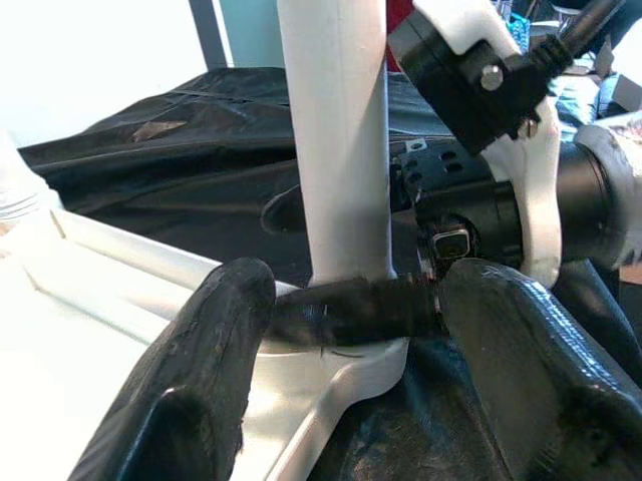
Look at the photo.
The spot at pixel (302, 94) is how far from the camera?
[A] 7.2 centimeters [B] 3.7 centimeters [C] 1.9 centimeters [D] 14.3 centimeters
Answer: D
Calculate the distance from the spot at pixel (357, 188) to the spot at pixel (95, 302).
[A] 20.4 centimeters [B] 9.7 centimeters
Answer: A
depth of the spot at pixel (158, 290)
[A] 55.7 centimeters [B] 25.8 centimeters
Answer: B
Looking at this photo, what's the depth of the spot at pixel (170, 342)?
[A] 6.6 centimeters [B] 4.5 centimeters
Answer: A
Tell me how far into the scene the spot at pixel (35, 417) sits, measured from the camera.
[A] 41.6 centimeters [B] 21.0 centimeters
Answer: B
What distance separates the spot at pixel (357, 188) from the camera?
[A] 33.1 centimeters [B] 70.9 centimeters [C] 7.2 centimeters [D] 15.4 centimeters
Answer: D
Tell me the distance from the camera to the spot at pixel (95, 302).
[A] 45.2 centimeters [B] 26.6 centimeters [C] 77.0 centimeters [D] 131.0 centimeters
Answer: B
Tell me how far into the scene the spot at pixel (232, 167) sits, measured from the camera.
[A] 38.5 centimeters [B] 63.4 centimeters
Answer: A
